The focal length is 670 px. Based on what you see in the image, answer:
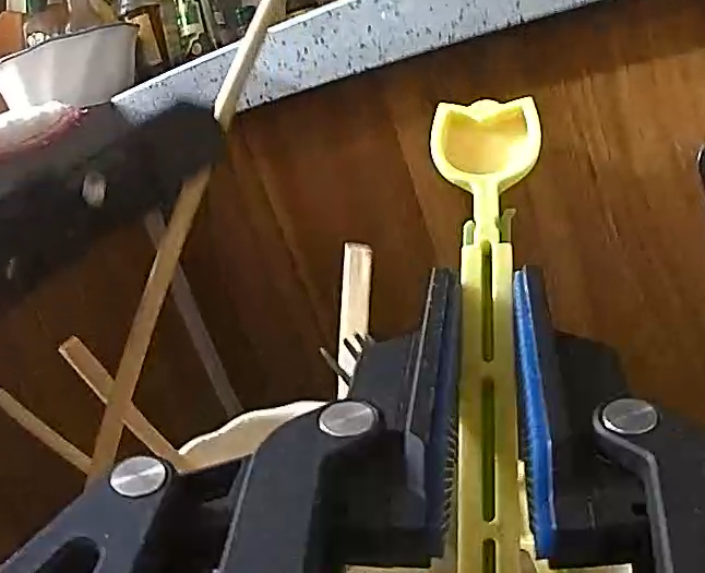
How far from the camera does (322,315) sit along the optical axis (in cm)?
51.7

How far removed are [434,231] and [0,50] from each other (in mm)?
758

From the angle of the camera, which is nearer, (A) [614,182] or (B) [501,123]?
(B) [501,123]

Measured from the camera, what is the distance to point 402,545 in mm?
74

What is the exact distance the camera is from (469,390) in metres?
0.108

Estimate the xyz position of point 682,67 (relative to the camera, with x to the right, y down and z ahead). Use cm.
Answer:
(17.4, -11.2, 31.0)

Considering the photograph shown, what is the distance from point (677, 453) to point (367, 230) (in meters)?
0.394

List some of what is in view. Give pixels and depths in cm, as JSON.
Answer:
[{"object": "yellow slotted plastic utensil", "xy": [487, 395], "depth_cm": 10.8}]

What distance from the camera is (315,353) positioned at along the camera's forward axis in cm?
53.8

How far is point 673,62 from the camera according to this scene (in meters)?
0.311

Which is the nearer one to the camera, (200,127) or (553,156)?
(200,127)

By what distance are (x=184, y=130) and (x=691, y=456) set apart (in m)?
0.133

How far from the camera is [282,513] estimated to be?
0.237 feet

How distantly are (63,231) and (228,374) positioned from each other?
495 millimetres

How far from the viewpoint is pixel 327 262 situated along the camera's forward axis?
0.490 meters

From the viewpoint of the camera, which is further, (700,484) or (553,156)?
(553,156)

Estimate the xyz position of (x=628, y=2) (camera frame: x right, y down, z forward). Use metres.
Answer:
(0.144, -0.147, 0.309)

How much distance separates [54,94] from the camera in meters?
0.653
